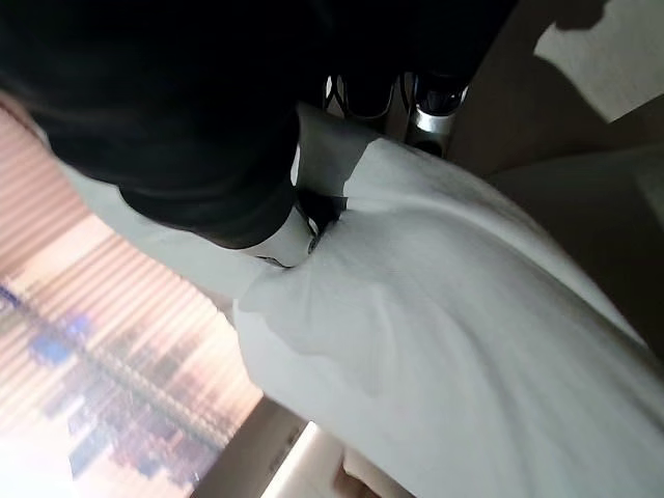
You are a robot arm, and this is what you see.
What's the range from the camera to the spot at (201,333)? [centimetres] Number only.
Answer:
127
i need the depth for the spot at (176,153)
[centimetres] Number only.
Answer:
6
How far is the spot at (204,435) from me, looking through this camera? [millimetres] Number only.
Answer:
1156
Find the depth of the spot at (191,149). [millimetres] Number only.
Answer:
63
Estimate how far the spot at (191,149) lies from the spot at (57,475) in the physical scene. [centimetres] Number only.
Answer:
129
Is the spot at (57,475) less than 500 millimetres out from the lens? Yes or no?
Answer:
No
